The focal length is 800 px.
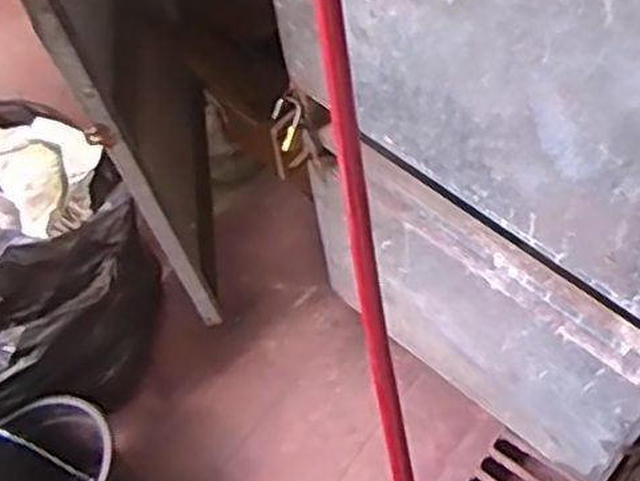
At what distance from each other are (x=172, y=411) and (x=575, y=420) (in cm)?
95.6

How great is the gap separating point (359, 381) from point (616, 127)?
1.108 meters

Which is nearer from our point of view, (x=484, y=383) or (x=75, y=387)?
(x=484, y=383)

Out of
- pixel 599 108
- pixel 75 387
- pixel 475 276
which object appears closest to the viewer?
pixel 599 108

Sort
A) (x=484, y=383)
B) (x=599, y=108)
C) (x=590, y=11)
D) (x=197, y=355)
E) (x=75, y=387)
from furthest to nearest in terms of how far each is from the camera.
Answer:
(x=197, y=355) → (x=75, y=387) → (x=484, y=383) → (x=599, y=108) → (x=590, y=11)

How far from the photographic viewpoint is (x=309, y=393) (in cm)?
165.6

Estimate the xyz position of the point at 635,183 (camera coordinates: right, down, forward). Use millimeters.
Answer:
(256, -46, 624)

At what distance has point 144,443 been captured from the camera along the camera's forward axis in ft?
5.674

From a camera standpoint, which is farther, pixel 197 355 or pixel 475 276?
pixel 197 355

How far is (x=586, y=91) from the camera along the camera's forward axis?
0.592m

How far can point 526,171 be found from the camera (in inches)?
28.77

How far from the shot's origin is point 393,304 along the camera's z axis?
1.295m

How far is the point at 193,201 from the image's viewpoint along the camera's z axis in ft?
4.935

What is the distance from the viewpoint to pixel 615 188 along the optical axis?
2.123 ft

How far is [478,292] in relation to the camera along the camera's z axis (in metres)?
1.000

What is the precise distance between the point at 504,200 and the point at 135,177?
1.584 ft

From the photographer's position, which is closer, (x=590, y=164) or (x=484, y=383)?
(x=590, y=164)

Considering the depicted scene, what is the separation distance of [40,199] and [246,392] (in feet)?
1.903

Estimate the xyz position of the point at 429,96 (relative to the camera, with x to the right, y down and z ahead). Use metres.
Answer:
(0.106, -0.139, 0.759)

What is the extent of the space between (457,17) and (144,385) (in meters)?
1.356

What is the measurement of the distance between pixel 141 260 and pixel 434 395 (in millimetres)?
664

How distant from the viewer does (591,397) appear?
973 millimetres

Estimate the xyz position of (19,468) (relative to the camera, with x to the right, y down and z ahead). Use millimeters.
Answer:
(-564, 429, 1655)
